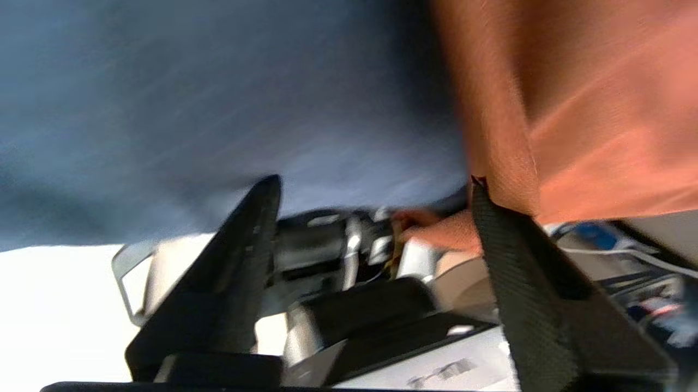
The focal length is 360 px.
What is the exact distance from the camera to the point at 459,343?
331 millimetres

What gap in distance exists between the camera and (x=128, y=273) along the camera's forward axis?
49.2 centimetres

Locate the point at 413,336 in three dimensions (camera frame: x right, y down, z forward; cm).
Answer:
(6.0, 13.0, 33.7)

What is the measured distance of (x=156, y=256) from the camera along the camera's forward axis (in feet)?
1.57

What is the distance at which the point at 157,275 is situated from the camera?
49.6cm

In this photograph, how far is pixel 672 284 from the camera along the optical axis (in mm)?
447

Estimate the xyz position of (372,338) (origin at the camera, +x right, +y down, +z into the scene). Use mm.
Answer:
(22, 132, 338)

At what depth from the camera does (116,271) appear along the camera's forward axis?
1.600 ft

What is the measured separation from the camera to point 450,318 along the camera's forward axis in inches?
14.14

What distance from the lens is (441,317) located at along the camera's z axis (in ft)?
1.19
